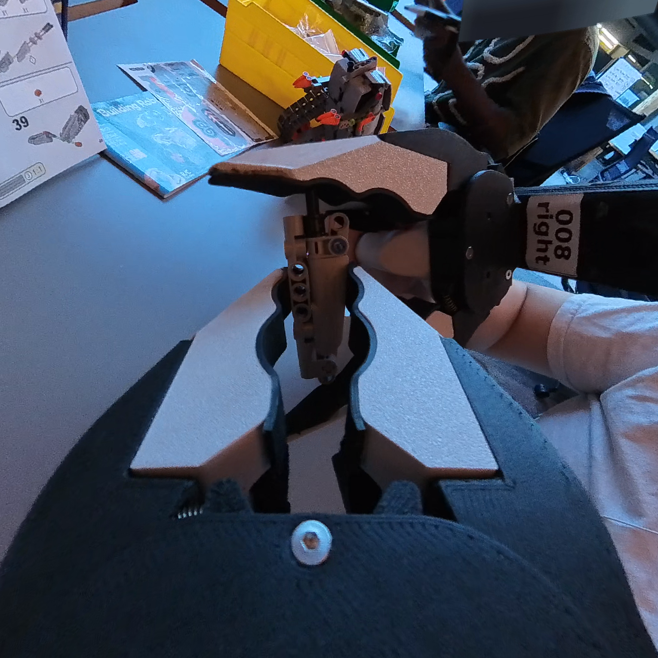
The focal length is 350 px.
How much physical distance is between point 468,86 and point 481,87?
0.051 m

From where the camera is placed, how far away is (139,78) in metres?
0.392

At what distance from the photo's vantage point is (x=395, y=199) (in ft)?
0.445

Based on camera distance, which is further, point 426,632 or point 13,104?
point 13,104

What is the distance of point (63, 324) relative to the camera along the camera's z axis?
0.236 m

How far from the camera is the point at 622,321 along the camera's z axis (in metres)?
0.340

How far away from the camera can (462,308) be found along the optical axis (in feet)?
0.584

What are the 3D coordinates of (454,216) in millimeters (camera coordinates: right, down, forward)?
(59, -54, 160)

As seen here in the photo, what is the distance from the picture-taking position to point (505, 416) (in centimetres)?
7.5

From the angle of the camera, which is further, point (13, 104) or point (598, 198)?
point (13, 104)

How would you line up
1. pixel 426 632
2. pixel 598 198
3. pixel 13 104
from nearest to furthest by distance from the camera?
pixel 426 632 → pixel 598 198 → pixel 13 104

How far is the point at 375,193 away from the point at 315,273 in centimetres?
3.8

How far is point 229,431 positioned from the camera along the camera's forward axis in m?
0.072

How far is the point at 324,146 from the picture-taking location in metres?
0.118

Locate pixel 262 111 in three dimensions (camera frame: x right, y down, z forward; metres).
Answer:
(-0.102, -0.336, 0.503)

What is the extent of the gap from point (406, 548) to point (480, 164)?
16.8cm

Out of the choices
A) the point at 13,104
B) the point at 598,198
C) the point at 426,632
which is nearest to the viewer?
the point at 426,632

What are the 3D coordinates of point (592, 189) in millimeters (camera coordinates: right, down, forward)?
(117, -63, 152)

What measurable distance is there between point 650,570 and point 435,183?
29.6 cm

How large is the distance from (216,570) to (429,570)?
2.9 centimetres

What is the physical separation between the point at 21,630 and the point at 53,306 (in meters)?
0.249

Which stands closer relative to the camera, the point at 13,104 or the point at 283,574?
the point at 283,574

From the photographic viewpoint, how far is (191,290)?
299 mm
